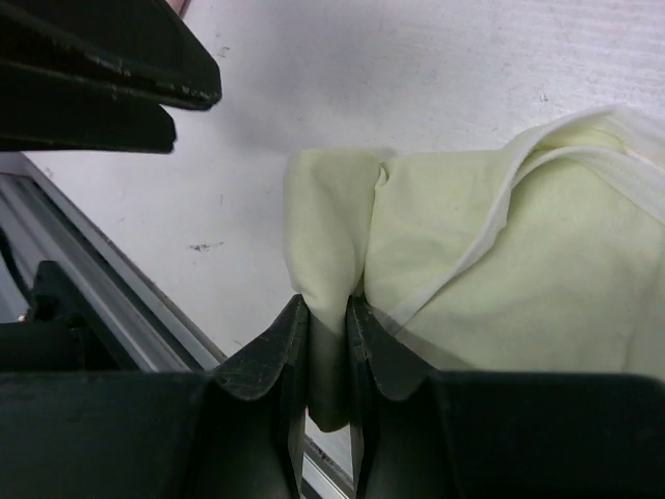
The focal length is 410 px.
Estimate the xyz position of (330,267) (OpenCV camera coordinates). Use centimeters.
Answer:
(0.0, 0.6, 13.4)

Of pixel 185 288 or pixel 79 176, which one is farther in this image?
pixel 79 176

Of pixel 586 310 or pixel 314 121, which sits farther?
pixel 314 121

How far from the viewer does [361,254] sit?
0.463 feet

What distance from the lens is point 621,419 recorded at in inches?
1.23

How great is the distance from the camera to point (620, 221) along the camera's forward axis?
102 mm

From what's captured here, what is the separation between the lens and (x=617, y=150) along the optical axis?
0.345 ft

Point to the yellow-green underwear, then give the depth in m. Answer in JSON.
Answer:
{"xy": [499, 270], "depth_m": 0.116}

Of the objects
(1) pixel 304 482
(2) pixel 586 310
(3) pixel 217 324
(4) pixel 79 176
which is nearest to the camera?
(2) pixel 586 310

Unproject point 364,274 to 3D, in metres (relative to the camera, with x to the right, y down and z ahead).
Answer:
(0.012, 0.009, 0.143)

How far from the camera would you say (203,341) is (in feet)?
0.700

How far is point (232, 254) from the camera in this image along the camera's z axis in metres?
0.204

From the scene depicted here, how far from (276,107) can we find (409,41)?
6.9cm

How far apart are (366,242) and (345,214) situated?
1.2 cm

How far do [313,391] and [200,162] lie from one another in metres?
0.151

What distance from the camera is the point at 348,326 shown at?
4.50 inches

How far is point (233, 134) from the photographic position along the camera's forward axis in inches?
8.27

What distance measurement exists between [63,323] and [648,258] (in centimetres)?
30.9
